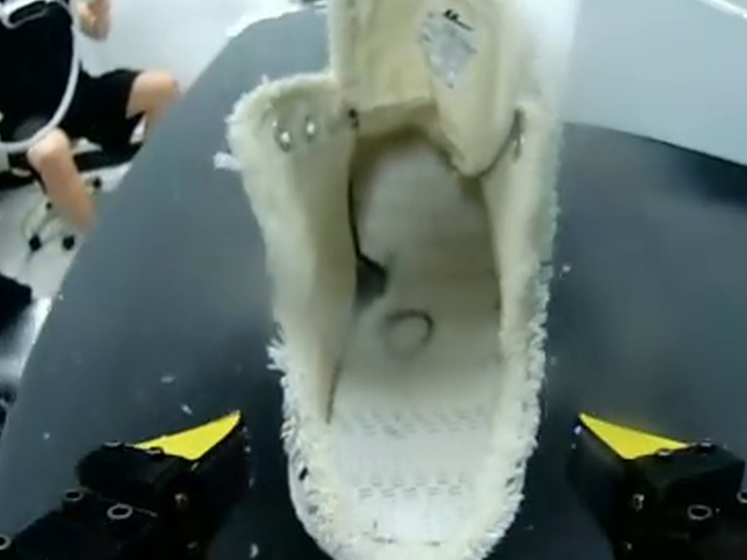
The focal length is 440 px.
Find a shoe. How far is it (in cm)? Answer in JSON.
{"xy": [420, 433], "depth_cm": 14.2}
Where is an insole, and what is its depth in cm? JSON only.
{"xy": [420, 365], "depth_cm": 16.3}
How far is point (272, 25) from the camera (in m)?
0.549
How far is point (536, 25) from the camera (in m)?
0.417
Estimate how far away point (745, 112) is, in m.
0.296
